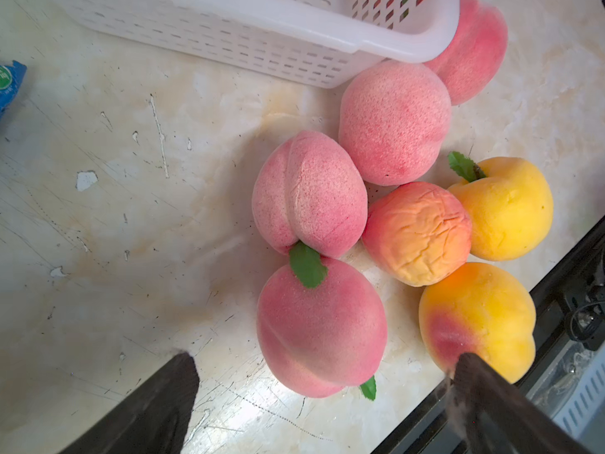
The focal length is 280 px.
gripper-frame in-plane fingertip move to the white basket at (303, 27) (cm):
left by 0.8, then up by 10.1
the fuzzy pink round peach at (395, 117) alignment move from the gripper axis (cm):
right by 4.6, then up by 5.9
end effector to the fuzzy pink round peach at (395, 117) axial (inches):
4.6
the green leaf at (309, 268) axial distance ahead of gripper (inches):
2.2
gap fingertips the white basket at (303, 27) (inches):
5.2
